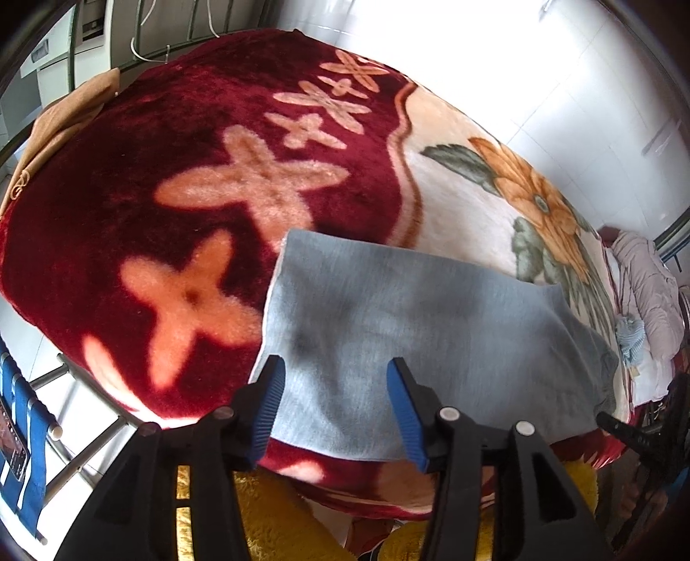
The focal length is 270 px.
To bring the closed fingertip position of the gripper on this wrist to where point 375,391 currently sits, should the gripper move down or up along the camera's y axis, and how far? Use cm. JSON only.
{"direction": "down", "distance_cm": 2.6}

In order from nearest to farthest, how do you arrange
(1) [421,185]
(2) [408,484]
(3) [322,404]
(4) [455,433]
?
(4) [455,433] < (3) [322,404] < (2) [408,484] < (1) [421,185]

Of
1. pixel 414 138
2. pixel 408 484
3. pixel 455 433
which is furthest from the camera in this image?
pixel 414 138

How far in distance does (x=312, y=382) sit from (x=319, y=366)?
0.011 metres

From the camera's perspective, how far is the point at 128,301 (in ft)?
0.412

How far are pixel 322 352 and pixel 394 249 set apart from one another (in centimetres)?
9.5

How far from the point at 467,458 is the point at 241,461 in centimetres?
6.3

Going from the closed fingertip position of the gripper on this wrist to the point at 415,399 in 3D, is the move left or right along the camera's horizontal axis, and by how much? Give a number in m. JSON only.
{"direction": "right", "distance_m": 0.030}

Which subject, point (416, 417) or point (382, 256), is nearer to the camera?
point (416, 417)

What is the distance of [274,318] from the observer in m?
0.157

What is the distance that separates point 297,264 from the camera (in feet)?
0.568

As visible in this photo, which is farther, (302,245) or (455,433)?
(302,245)

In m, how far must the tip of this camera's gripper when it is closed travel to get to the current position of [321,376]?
0.022

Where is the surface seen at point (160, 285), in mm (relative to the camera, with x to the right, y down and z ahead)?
(-106, -6, 136)

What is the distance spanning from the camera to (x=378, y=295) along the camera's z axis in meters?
0.185

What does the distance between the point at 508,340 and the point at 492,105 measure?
0.816 m

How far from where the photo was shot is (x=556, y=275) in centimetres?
33.7

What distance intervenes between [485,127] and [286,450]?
987 millimetres

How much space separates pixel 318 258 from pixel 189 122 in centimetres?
19.5

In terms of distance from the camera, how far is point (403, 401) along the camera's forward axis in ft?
0.308

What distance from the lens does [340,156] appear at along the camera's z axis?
0.269 m

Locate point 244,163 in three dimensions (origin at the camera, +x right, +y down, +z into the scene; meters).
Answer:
(-0.079, -0.115, 0.203)

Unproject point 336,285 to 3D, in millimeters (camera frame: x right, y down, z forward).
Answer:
(1, -7, 177)

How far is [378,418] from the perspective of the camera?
15.1 centimetres

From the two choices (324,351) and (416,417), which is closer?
(416,417)

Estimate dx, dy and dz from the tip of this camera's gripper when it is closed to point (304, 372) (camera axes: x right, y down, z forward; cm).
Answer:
(-1.7, 1.0, 1.7)

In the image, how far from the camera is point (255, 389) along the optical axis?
9.1cm
